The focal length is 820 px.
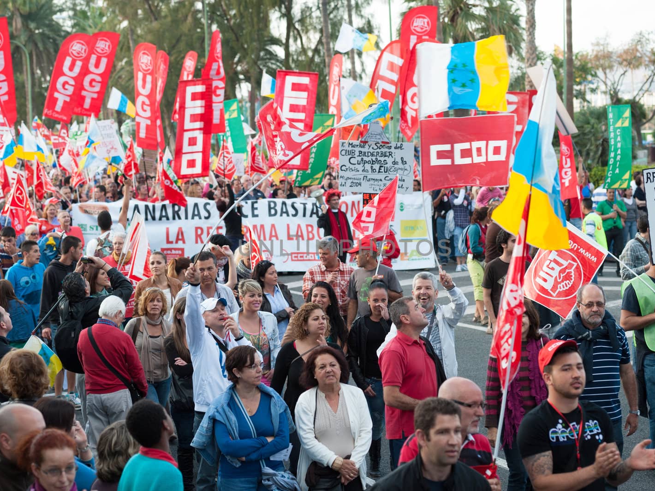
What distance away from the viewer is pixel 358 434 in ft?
16.7

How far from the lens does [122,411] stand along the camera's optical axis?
598cm

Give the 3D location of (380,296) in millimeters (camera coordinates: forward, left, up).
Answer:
(6719, -438, -417)

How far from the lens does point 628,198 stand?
58.0 feet

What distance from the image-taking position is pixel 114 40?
1540 cm

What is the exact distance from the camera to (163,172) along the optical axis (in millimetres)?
13217

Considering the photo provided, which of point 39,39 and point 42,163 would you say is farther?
point 39,39

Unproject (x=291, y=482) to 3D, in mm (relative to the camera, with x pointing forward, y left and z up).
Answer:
(4927, 218, -1429)

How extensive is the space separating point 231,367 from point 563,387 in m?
1.99

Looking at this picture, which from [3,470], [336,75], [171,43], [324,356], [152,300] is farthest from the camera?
[171,43]

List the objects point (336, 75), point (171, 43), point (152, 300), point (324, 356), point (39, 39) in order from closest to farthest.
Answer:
1. point (324, 356)
2. point (152, 300)
3. point (336, 75)
4. point (171, 43)
5. point (39, 39)

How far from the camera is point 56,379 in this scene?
25.4 ft

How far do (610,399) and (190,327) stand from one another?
296 centimetres

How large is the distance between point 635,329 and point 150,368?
3858 mm

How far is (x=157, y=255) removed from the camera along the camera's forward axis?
7990 millimetres

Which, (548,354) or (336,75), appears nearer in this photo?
(548,354)

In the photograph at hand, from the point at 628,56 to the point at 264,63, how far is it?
24703mm

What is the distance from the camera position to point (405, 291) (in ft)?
47.8

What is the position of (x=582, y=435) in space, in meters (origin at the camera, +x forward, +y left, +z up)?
(4.00, -1.25, -0.94)

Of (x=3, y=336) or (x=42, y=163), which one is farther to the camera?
(x=42, y=163)

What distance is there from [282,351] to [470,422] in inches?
83.7

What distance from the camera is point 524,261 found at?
15.0 ft

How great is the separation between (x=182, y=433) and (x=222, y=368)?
69 centimetres
